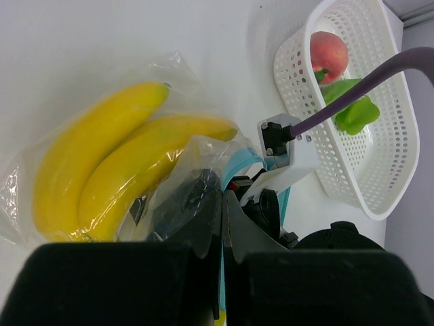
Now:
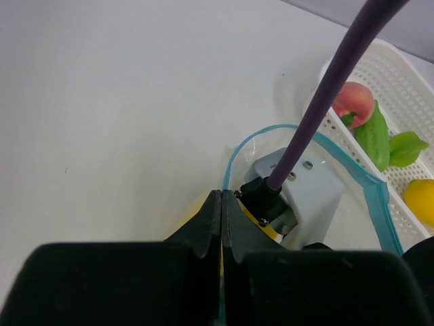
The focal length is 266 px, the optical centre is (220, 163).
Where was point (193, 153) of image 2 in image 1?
hidden
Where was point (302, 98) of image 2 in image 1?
[275, 40]
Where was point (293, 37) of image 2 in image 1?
out of view
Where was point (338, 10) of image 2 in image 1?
out of view
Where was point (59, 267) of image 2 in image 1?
on the gripper
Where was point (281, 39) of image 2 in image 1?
out of view
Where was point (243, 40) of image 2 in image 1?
out of view
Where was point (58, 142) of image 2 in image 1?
out of view
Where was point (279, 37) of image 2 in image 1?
out of view
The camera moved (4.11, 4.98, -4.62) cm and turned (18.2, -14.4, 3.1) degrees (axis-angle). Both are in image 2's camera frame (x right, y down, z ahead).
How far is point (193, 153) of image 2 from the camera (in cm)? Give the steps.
In image 1: hidden, so can't triangulate
Depth by eye ~ 37.1 cm
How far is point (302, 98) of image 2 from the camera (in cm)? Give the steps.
In image 1: (275, 40)
Lens distortion: small
Corrected for the turn = (275, 40) rotated by (-18.2, 14.4, -3.1) degrees = (337, 122)
Disparity in x = 337 - 302 = 35 px
Pixels from centre = 337 - 220 = 117 px
Depth = (focal length * move right - pixels from centre * move ahead) / disparity = (266 * 4.11 - 117 * (-4.62)) / 35 = (1093.26 - (-540.54)) / 35 = 1633.8 / 35 = 46.7 cm
